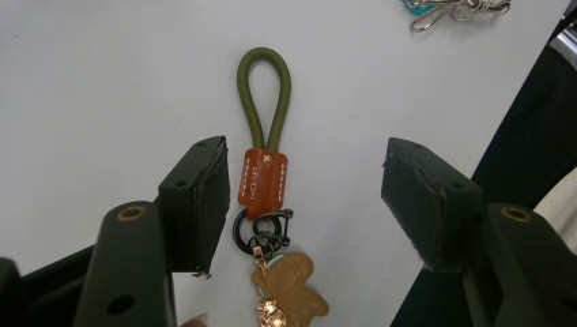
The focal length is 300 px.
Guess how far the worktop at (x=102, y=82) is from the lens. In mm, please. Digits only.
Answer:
167
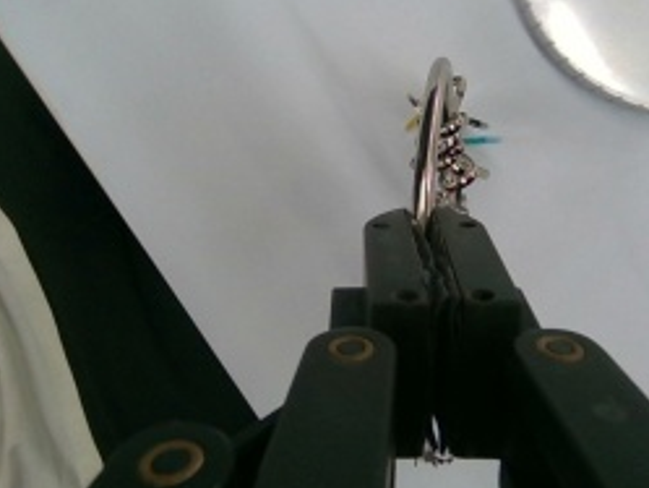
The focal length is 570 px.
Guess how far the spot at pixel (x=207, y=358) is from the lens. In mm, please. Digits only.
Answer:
408
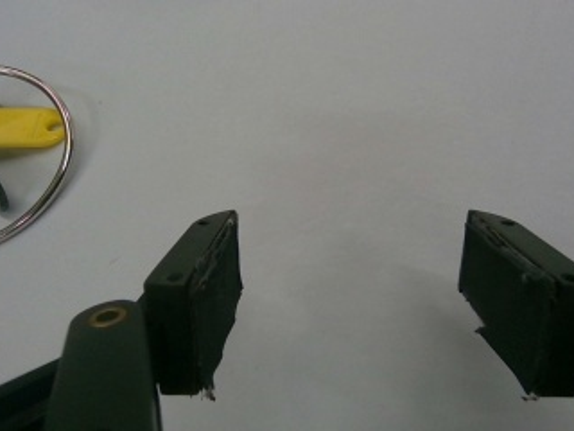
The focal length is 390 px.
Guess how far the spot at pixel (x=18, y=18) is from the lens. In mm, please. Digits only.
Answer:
235
